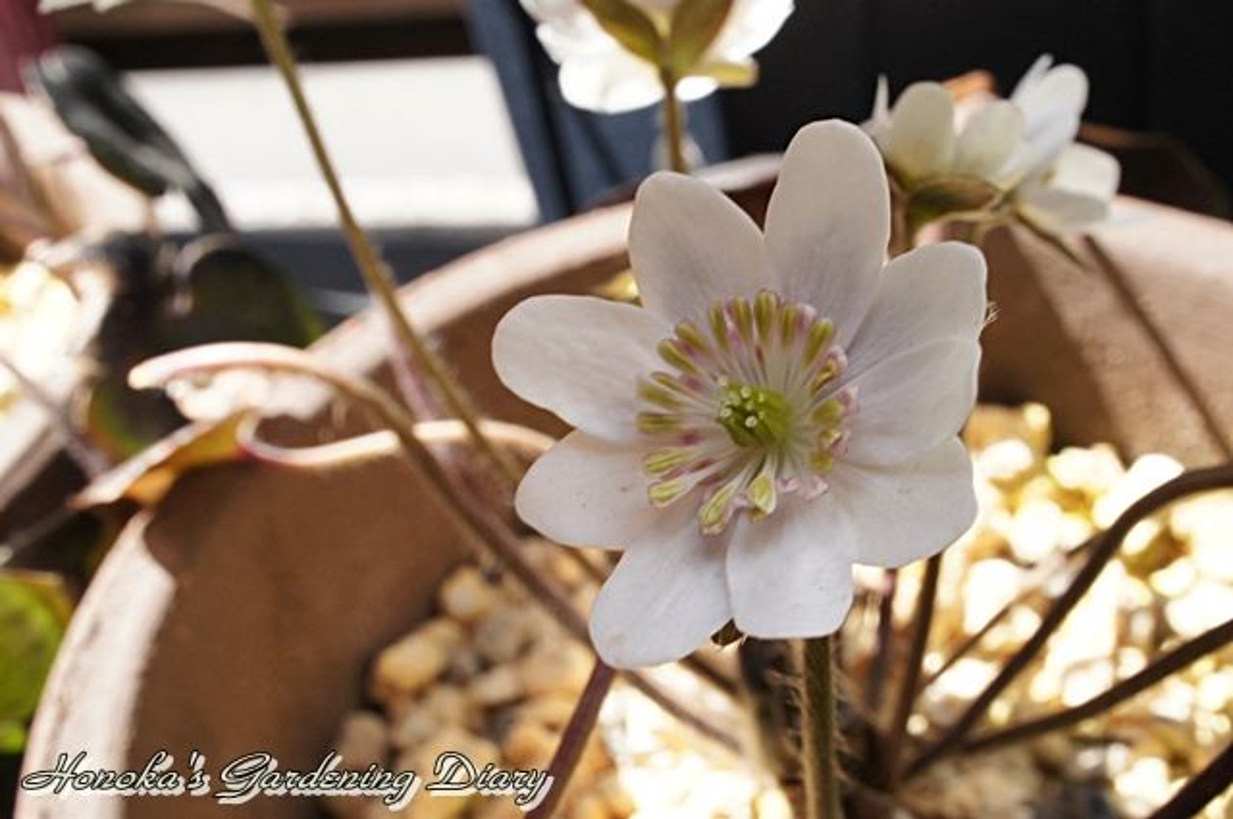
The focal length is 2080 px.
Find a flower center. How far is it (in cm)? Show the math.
Location: (744, 409)
Endpoints: (665, 505), (812, 307)
Size in pixels = √((812 - 665)² + (505 - 307)²) = 247 px
Actual size ≈ 1.2 cm
Distance from the camera = focal length · actual size / size in pixels = 2080 · 1.2 / 247 = 10.1 cm
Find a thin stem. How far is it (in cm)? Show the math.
Location: (430, 471)
Endpoints: (222, 343), (736, 742)
Size in pixels = √((736 - 222)² + (742 - 343)²) = 651 px
Actual size ≈ 4.3 cm
Distance from the camera = focal length · actual size / size in pixels = 2080 · 4.3 / 651 = 13.7 cm
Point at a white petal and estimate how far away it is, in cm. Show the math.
Location: (829, 222)
Endpoints: (831, 120), (840, 342)
Size in pixels = √((840 - 831)² + (342 - 120)²) = 222 px
Actual size ≈ 1.1 cm
Distance from the camera = focal length · actual size / size in pixels = 2080 · 1.1 / 222 = 10.3 cm
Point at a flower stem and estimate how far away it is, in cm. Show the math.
Location: (912, 667)
Endpoints: (891, 787), (939, 554)
Size in pixels = √((939 - 891)² + (787 - 554)²) = 238 px
Actual size ≈ 1.5 cm
Distance from the camera = focal length · actual size / size in pixels = 2080 · 1.5 / 238 = 13.1 cm
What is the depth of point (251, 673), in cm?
14.5
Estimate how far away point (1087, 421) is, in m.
0.166
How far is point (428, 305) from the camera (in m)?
0.157
